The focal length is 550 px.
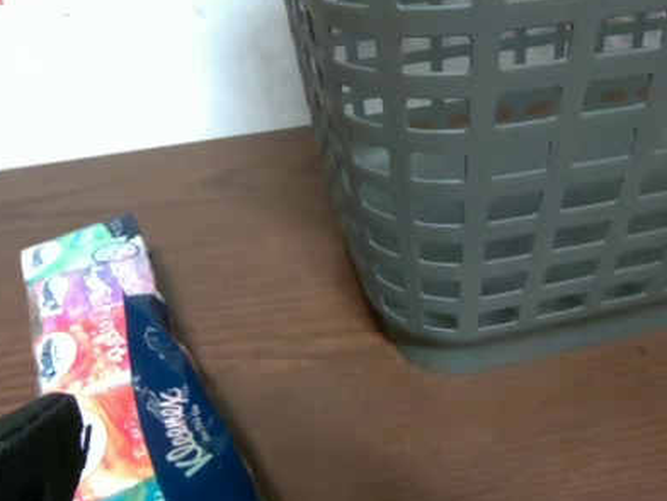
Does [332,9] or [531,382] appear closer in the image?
[332,9]

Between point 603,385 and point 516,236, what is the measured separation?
116 millimetres

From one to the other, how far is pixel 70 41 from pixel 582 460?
0.544 meters

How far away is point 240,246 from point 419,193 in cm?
23.9

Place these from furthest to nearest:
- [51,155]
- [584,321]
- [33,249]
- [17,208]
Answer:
1. [51,155]
2. [17,208]
3. [33,249]
4. [584,321]

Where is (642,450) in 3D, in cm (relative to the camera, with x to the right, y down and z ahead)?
(4.7, 3.1, 8.4)

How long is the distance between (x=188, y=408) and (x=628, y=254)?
22.1 centimetres

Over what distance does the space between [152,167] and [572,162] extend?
446mm

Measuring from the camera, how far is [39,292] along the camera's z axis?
0.316m

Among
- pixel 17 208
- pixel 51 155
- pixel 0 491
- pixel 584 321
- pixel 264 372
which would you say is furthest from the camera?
pixel 51 155

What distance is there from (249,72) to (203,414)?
416 mm

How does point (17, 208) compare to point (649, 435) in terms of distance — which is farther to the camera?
point (17, 208)

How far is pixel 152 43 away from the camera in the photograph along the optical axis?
0.535m

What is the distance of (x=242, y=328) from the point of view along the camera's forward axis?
36.2cm

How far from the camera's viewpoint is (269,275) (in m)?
0.403

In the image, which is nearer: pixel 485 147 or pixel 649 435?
pixel 649 435

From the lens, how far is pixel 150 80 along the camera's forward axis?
556 millimetres

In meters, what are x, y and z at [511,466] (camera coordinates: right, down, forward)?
(0.086, 0.103, 0.267)

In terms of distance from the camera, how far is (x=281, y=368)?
330 mm

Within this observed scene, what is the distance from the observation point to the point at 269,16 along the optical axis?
53.2cm

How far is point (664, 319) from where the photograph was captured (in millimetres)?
318

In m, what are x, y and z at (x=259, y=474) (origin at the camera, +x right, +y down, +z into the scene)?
(-0.036, 0.110, 0.277)

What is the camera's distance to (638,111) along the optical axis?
206 millimetres
